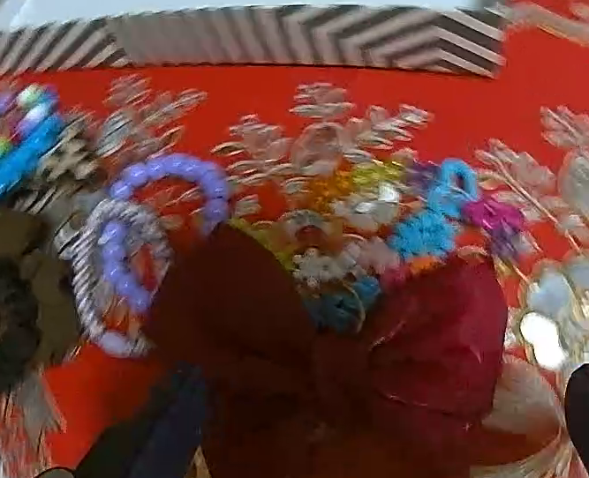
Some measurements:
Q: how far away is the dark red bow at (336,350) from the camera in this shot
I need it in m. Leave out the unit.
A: 0.154
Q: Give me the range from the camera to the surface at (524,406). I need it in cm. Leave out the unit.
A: 15.2
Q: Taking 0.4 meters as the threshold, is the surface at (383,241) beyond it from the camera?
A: No
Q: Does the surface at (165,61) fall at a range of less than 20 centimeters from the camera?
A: No
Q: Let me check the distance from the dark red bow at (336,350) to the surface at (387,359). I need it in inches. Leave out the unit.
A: 0.6
